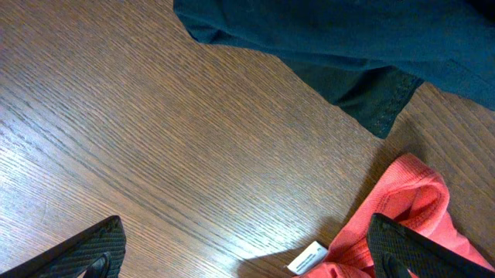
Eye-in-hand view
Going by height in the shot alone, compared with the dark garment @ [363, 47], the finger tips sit lower.
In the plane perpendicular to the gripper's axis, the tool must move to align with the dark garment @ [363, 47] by 5cm right and 6cm up.
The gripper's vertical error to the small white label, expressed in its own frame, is 10cm down.
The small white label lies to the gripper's right.
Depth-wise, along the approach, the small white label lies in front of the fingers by 7cm.
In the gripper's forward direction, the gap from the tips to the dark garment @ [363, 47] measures 4cm.
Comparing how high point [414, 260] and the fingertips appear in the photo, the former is lower.
